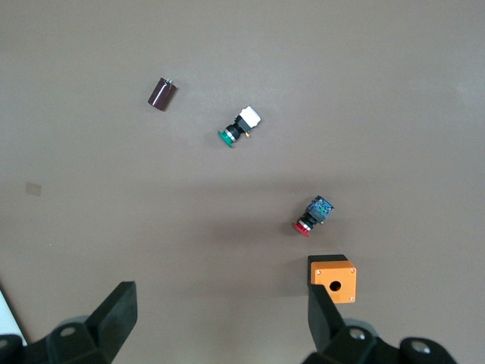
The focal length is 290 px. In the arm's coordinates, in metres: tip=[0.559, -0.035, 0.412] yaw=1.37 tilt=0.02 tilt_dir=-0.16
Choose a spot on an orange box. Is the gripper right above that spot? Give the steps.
Orange box: at (333, 276)
Spot straight below the gripper: (236, 184)
Offset right in the picture ~ 0.178 m
Offset up in the picture ~ -0.166 m
Picture right, in the arm's axes = (cos(yaw), sin(yaw)) = (cos(1.37), sin(1.37)) = (0.199, 0.980)
Picture up, in the arm's axes = (-sin(yaw), cos(yaw)) = (-0.980, 0.199)
Move = offset right * picture right + offset up * picture up = 0.178 * (0.199, 0.980) + (-0.166) * (-0.980, 0.199) = (0.198, 0.141) m
New position = tip + move = (0.559, -0.035) + (0.198, 0.141) = (0.757, 0.106) m
Distance to move = sqrt(0.198**2 + 0.141**2) = 0.243 m
Lined up (within 0.02 m)? 0.243 >= 0.02, so no
